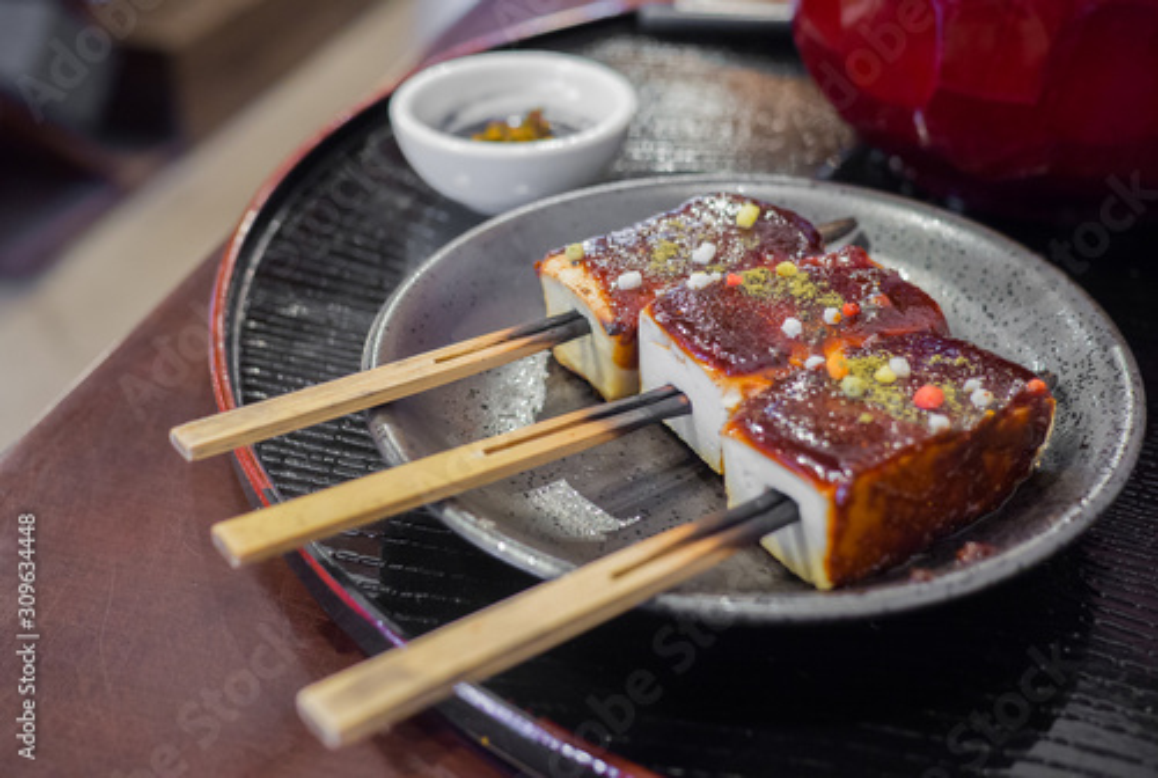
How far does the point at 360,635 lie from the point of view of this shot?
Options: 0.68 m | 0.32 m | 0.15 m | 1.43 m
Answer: 0.32 m
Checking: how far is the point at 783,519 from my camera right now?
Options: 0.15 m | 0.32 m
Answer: 0.32 m
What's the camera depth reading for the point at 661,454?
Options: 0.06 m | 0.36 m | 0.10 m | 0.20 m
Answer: 0.36 m
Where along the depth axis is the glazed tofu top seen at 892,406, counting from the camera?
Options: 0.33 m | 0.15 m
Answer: 0.33 m
